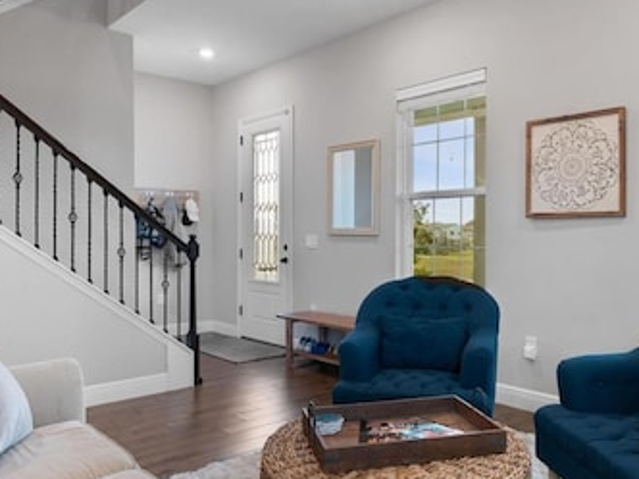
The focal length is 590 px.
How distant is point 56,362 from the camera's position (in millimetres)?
2458

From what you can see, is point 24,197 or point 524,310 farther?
point 24,197

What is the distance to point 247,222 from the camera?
6779 millimetres

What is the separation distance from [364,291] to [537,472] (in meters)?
2.49

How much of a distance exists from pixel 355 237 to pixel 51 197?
262cm

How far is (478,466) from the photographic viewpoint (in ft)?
5.64

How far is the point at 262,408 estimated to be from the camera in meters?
4.05

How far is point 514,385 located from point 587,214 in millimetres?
1272

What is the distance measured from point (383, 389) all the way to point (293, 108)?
376cm

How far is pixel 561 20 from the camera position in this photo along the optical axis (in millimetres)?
3560

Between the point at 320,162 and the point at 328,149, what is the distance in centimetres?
17

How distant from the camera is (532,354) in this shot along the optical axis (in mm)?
3721

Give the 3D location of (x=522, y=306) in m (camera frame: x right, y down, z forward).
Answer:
(1.37, 0.45, 3.81)

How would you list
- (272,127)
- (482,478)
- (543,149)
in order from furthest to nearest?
(272,127)
(543,149)
(482,478)

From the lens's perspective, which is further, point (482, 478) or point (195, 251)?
point (195, 251)

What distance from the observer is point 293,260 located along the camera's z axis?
5939mm

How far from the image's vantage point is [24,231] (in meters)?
5.19

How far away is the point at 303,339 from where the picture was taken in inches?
214

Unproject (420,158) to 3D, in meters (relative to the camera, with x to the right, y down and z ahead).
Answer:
(0.83, -0.66, 4.69)

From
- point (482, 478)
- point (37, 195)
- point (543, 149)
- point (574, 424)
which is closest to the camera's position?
point (482, 478)

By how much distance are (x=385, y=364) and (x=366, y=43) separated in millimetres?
3027

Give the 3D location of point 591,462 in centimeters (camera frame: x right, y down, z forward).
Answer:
(99, 81, 204)
